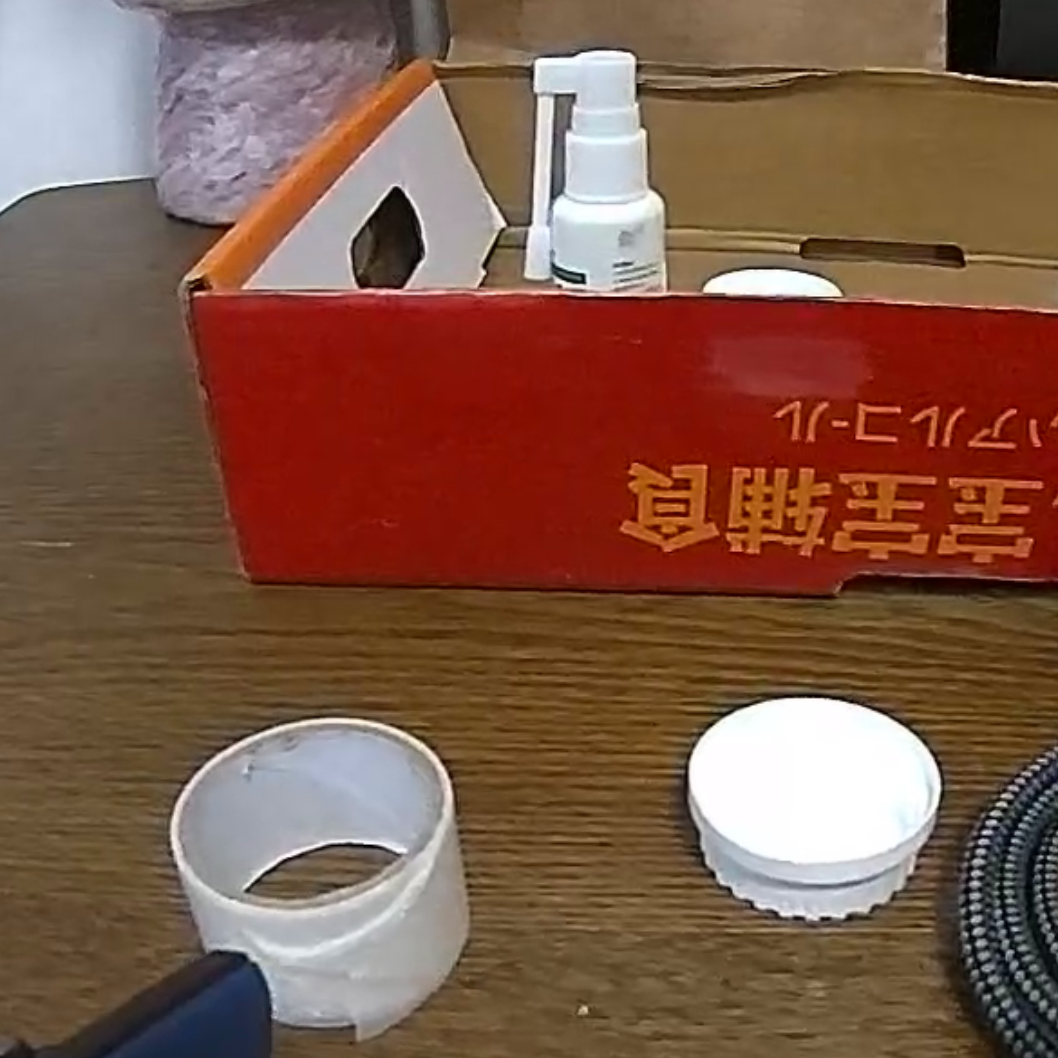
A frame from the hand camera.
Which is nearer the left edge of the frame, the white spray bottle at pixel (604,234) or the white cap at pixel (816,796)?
The white spray bottle
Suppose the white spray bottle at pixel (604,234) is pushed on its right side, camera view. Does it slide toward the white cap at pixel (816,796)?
No
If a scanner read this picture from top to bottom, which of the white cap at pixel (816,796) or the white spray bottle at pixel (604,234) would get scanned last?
The white cap
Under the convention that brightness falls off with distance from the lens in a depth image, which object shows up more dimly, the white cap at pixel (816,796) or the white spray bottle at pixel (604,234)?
The white spray bottle
